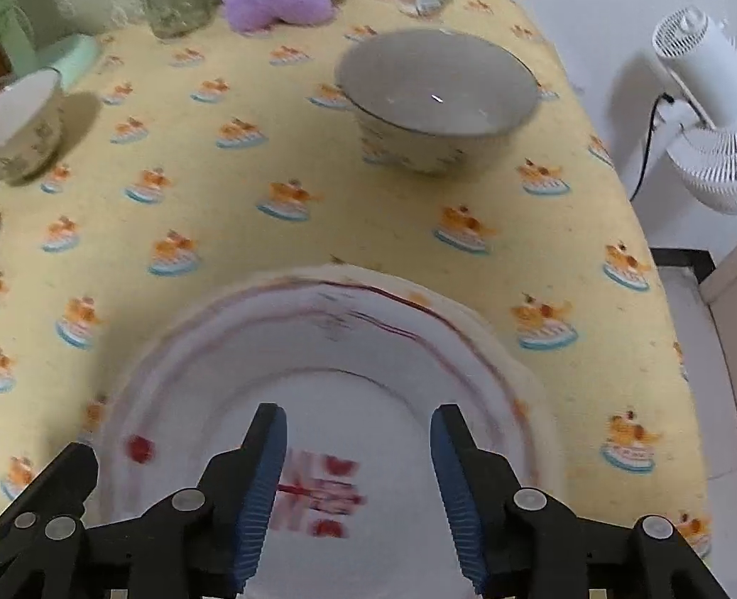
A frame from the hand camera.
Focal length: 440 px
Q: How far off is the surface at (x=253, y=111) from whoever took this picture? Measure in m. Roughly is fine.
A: 0.33 m
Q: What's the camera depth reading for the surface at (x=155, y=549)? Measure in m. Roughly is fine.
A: 0.06 m
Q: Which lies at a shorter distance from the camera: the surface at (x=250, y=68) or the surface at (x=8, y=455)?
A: the surface at (x=8, y=455)
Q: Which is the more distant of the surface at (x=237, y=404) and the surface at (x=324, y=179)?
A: the surface at (x=324, y=179)
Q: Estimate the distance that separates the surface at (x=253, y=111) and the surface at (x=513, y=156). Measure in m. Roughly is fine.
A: 0.21 m
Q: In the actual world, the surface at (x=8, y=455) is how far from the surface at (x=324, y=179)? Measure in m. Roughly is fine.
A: 0.29 m
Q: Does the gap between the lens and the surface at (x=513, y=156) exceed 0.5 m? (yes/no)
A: no
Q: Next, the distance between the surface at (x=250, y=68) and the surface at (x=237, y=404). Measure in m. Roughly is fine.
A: 0.32 m
